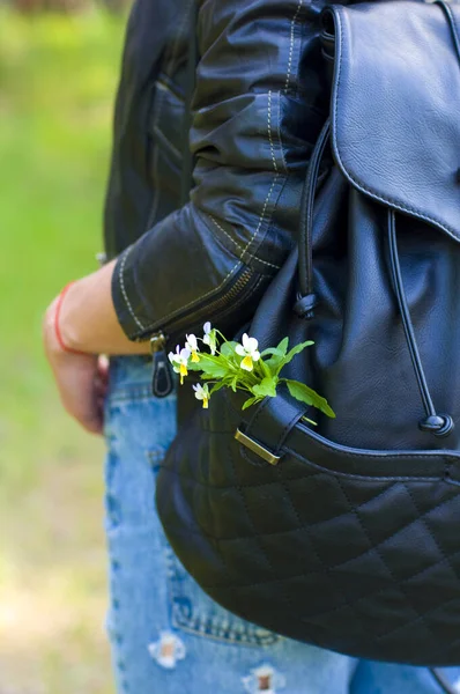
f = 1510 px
Estimate the camera's range to the red string bracelet. Answer in mm. No need to be exact. Say it as you would aloud.
One thousand three hundred forty-five millimetres.
Can you tell how far the jacket cuff is from the camera? Answer in mm. No need to be exact. Say it as you would aloud.
One thousand two hundred fifty-four millimetres.
How far does the camera sit from the zipper at (185, 324)? Answer in mm. No need to be exact. Say it as you would aloud.
One thousand two hundred thirty-two millimetres.
How far would I have to move to get from the jacket cuff at (128, 298) to point (280, 489) in a straight line? Answer in mm. No need to be exact. Say it as you would aloud.
Two hundred seventeen millimetres.
What's the camera depth reading for the backpack drawstring cord at (428, 404)? Answer in mm. No need to be exact. Say it as you would aloud.
One thousand one hundred twelve millimetres.
Say the depth of the bouquet of wildflowers. Answer in mm. No need to be exact. Say it as you would aloud.
One thousand one hundred nineteen millimetres.
